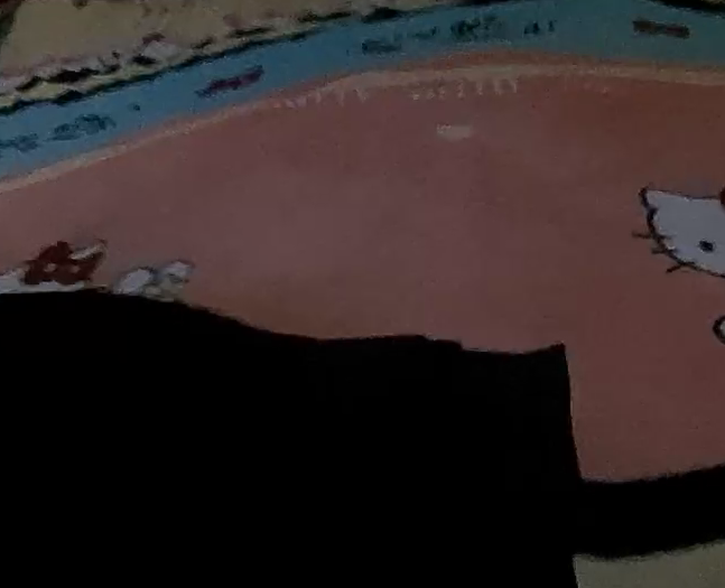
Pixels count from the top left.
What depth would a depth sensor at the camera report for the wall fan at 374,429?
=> I don't see a wall fan.
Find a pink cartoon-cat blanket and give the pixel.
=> 475,187
